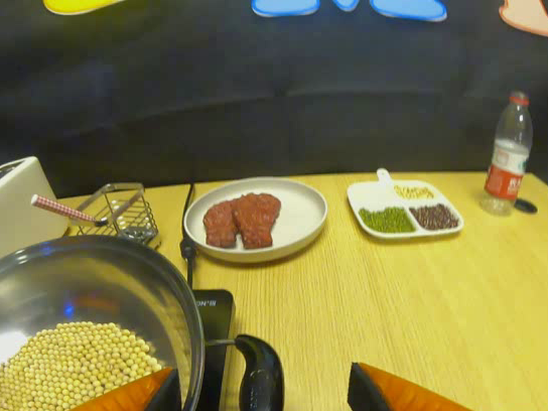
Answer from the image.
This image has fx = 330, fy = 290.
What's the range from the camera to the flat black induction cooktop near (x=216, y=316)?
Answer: 251 millimetres
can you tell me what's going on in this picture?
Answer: a gripper is over a light wooden table with a metal pan of yellowish beans, a plate with two reddish-brown pieces of what looks like meat, a divided dish of small beans or grains, and a plastic bottle.
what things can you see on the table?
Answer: pan of beans, plate of meat-like pieces, divided dish, bottle, wire basket, black cooker
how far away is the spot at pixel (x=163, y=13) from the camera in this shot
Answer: 457 millimetres
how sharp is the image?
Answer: a bit soft and grainy
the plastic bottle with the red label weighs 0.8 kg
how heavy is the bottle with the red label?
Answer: it weighs 0.8 kg.
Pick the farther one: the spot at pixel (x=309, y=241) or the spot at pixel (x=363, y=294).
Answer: the spot at pixel (x=309, y=241)
